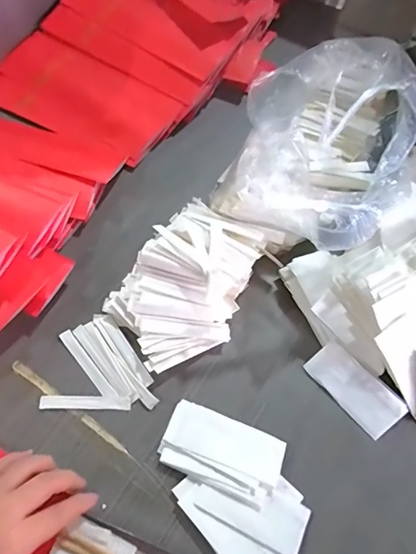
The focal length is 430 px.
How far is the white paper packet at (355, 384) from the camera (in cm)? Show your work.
Edges: (318, 350), (393, 425)
Real size ≈ 10.7 cm
Apparent size = √((393 - 318)² + (425 - 350)²) = 106 px
Distance from the camera = focal length × real size / apparent size = 430 × 10.7 / 106 = 43.4 cm
